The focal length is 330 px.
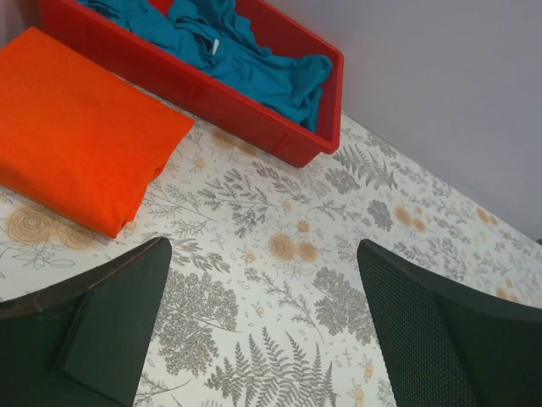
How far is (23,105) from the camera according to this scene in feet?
1.085

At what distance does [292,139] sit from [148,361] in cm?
32.6

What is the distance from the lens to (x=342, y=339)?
41.8cm

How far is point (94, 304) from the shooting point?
85mm

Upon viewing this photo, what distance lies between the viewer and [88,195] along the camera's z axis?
32.3 cm

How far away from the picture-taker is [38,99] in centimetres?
34.2

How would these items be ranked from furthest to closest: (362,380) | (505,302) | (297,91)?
1. (297,91)
2. (362,380)
3. (505,302)

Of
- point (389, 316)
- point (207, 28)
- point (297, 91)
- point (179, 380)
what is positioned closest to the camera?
point (389, 316)

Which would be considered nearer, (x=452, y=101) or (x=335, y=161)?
(x=335, y=161)

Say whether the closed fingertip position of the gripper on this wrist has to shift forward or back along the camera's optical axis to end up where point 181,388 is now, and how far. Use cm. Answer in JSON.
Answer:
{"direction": "forward", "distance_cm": 15.9}

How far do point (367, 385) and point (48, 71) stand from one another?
1.709 feet

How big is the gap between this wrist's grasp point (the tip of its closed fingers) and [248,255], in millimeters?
268

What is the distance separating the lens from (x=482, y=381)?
0.064 meters

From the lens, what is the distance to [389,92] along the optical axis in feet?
2.212

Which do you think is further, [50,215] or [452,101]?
[452,101]

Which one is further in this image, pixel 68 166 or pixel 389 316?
pixel 68 166

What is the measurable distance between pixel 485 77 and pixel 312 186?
398 mm

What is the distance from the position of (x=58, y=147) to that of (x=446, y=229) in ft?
2.193

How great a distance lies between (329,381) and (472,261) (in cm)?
43.5

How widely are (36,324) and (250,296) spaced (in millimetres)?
334

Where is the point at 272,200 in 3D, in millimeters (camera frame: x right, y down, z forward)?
(11, -9, 477)

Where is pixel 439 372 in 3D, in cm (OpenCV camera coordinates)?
(4.2, 3.9, 7.8)

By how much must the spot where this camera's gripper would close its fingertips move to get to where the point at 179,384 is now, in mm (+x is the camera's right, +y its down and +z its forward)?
(-78, 149, 160)

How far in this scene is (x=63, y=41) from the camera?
0.411 metres

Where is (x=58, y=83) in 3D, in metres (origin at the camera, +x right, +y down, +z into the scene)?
(-0.228, -0.136, 0.363)

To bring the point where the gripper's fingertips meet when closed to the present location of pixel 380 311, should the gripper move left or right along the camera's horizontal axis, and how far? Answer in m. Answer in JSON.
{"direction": "right", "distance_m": 0.043}

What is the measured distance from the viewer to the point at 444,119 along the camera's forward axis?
2.253ft
